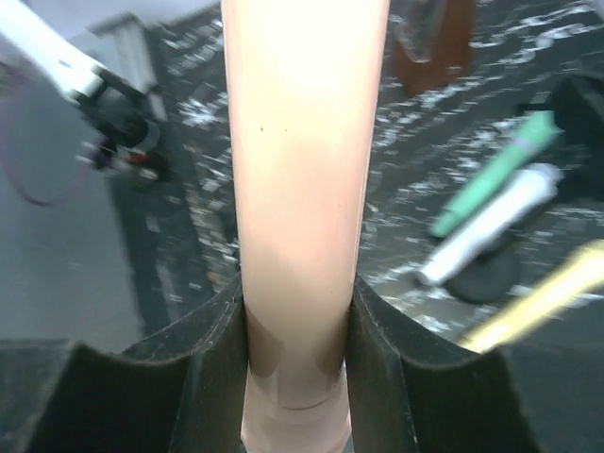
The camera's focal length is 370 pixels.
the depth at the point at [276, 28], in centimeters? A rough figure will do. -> 6
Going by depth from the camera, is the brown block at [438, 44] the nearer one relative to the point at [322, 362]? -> no
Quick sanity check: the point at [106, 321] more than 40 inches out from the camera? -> no
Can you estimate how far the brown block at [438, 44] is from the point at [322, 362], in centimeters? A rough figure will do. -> 54
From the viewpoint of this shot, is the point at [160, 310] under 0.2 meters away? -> no
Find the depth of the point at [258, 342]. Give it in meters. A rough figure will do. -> 0.11
